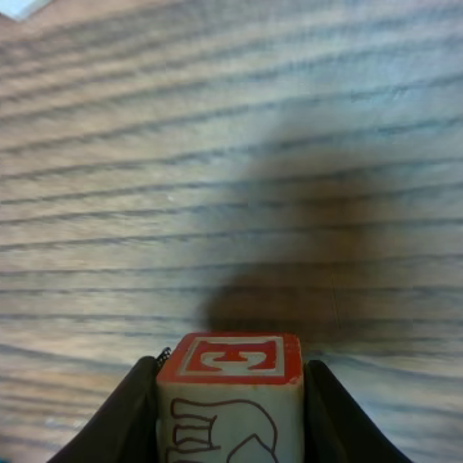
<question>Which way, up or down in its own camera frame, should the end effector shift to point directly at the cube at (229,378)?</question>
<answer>Judging by the wrist camera, the tool tip reaches alignment with the cube at (229,378) by moving up.</answer>
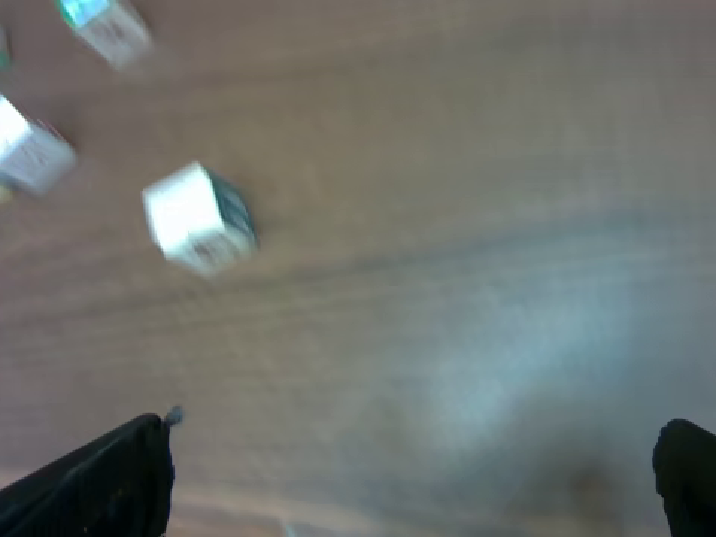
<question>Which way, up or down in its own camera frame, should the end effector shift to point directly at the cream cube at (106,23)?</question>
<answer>Judging by the wrist camera, the tool tip reaches alignment with the cream cube at (106,23) by moving up.</answer>
